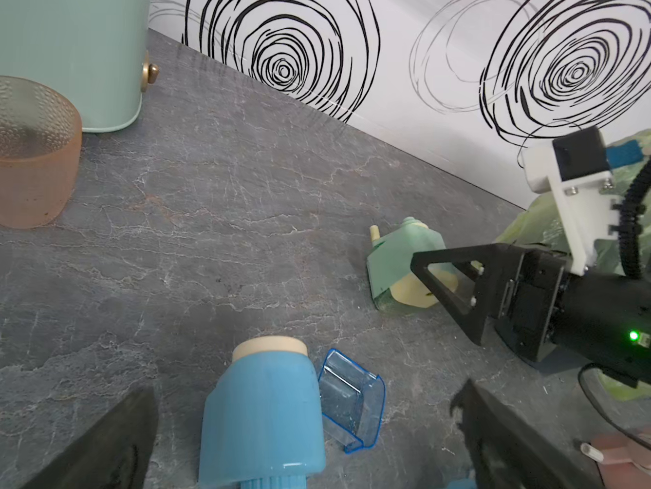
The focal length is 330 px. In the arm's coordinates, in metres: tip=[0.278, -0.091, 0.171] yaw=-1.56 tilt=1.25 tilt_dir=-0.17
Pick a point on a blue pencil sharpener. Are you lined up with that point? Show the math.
Blue pencil sharpener: pixel (261, 417)
Spot straight below the gripper: (178, 473)
Error right in the picture ~ 0.021 m
Error up in the picture ~ 0.016 m
Picture right, in the arm's axes = (cos(yaw), sin(yaw)) = (cos(-1.56), sin(-1.56)) = (0.011, -1.000)
Picture up, in the arm's axes = (-sin(yaw), cos(yaw)) = (1.000, 0.011)
Move = error right * picture right + error up * picture up = 0.021 * (0.011, -1.000) + 0.016 * (1.000, 0.011) = (0.016, -0.021) m
Goal = tip + move = (0.278, -0.091) + (0.016, -0.021) = (0.294, -0.112) m
Distance to move = sqrt(0.016**2 + (-0.021)**2) = 0.026 m
Lined up (within 0.02 m)? 0.026 >= 0.02, so no
